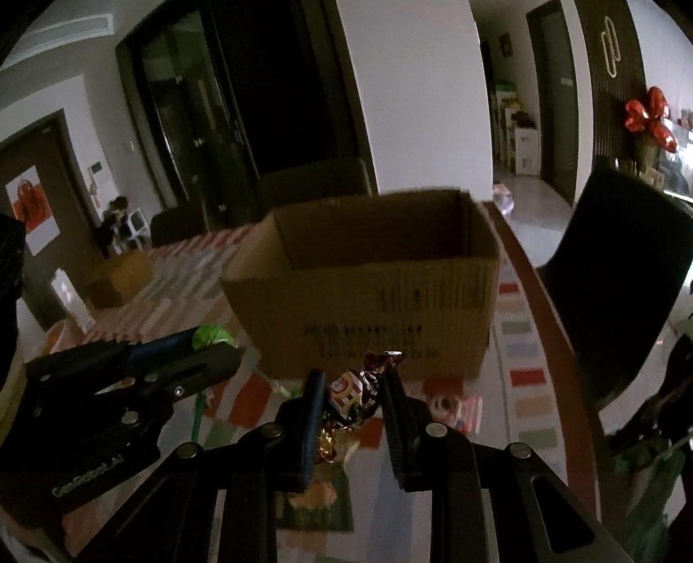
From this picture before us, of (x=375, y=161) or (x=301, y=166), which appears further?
(x=375, y=161)

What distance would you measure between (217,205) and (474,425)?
202.8 centimetres

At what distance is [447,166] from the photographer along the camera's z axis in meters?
1.257

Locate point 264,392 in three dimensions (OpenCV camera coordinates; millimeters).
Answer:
(-97, 129, 305)

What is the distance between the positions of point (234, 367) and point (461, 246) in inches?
11.09

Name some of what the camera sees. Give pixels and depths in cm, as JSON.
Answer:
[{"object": "box", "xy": [372, 301], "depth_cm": 21.1}, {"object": "dark twisted wrapper", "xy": [351, 392], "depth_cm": 10.7}, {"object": "green lollipop", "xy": [213, 336], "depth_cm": 13.3}, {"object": "pink packet", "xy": [454, 404], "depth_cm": 23.5}]

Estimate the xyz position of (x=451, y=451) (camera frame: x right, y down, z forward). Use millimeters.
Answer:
(28, 45, 62)

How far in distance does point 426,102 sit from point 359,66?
0.355 meters

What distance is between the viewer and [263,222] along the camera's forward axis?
31.9cm

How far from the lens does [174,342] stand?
0.431ft

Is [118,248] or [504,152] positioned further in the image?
[504,152]

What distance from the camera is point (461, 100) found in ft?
3.414

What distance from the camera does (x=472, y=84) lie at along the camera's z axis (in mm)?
973

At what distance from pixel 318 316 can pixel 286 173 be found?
2.319 feet

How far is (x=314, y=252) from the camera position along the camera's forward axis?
36.5 cm

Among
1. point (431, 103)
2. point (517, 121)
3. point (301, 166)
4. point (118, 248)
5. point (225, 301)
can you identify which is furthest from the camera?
point (517, 121)

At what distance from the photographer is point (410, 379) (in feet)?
0.894

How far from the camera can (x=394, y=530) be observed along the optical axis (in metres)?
0.160
